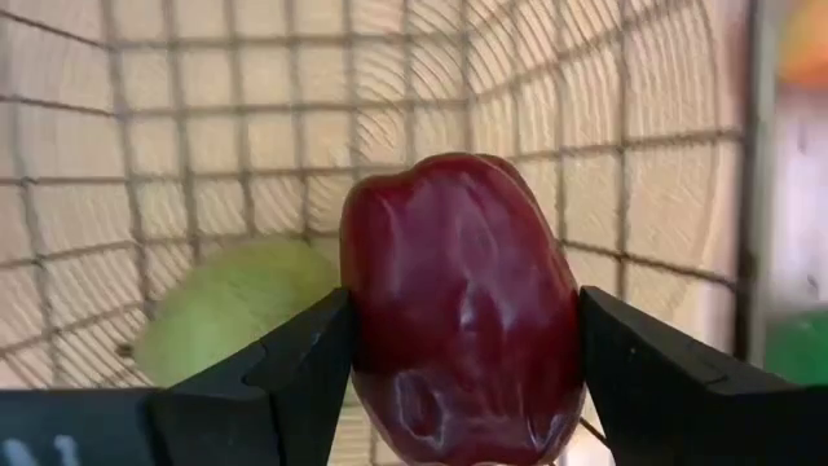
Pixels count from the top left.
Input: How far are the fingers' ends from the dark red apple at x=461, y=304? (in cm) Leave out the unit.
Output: 2
